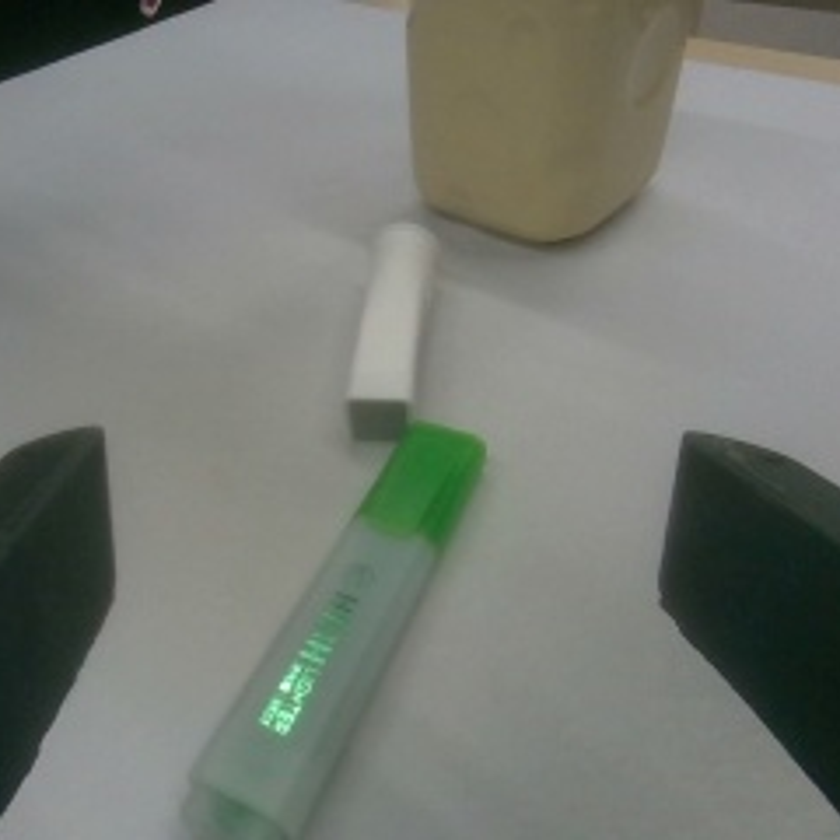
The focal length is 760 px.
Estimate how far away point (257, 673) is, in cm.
16.6
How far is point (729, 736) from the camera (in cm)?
16.0
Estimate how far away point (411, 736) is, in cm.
16.7
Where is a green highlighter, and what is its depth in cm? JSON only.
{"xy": [274, 747], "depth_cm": 15.2}
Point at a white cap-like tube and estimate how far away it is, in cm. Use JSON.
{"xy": [393, 323], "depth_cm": 24.1}
